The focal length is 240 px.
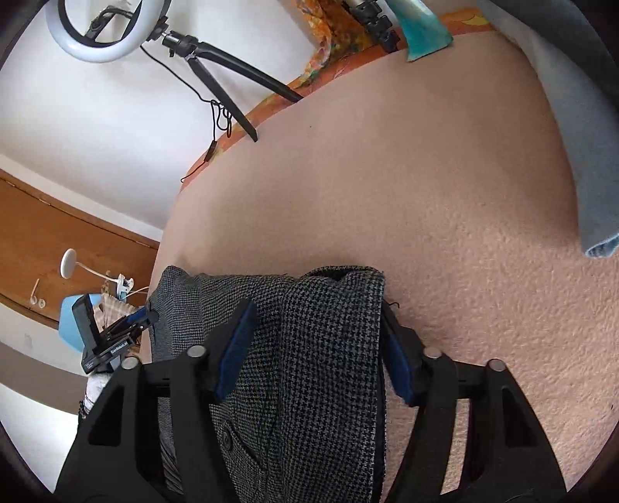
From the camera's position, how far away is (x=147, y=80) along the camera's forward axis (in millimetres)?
312

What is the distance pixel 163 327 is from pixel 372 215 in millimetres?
326

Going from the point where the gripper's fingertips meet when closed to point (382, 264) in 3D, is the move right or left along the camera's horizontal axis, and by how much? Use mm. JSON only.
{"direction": "right", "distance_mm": 38}

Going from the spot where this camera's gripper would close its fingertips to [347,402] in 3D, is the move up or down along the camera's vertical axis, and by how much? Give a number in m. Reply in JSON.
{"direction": "down", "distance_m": 0.028}

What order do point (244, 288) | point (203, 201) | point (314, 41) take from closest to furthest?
point (244, 288), point (314, 41), point (203, 201)

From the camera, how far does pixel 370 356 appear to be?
85mm

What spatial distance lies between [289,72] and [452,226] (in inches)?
13.97

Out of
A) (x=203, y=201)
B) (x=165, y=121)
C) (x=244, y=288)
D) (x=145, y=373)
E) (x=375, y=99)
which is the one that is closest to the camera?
(x=145, y=373)

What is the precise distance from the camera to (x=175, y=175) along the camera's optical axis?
0.715 m

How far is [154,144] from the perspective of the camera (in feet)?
1.757

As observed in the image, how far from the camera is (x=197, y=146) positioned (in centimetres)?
54.1

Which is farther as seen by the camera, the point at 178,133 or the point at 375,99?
the point at 178,133

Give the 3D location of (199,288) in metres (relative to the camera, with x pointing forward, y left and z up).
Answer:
(0.210, 0.106, -0.041)

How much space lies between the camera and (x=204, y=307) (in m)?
0.186

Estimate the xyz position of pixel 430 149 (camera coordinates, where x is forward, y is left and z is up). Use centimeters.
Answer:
(12.6, -7.4, 5.9)

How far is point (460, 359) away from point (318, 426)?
0.228ft

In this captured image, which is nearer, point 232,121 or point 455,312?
point 455,312

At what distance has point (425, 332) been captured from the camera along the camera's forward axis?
0.099m

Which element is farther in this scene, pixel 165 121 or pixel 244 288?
pixel 165 121

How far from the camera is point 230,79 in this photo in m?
0.332

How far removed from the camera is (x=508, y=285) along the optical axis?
0.078 meters

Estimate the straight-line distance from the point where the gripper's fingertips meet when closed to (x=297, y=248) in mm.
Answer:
59

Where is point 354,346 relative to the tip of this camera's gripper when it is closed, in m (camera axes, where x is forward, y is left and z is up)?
(-0.040, -0.017, -0.004)

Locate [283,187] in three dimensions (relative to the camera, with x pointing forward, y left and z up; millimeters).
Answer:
(218, 25, 53)

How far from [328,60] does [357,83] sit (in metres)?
0.093

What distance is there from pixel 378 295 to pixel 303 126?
20.6cm

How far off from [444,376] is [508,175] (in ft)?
0.337
